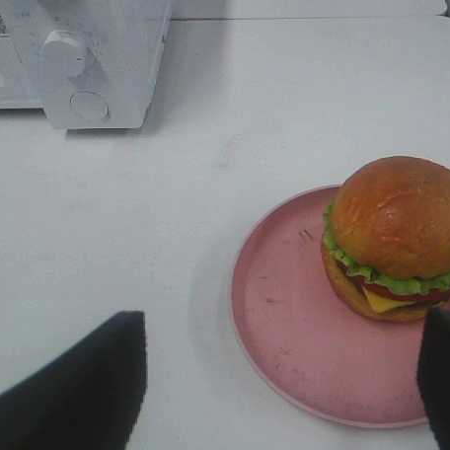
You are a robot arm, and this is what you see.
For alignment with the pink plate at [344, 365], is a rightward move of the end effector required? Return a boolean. true
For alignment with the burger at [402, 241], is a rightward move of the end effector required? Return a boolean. true
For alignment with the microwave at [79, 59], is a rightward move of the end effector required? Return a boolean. false
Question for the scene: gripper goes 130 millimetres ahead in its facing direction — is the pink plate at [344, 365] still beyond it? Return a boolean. true
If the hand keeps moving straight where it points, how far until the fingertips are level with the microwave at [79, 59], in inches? Around 14.0 inches to go.
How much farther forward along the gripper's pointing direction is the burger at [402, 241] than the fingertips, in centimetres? 19.7 centimetres in the pointing direction.
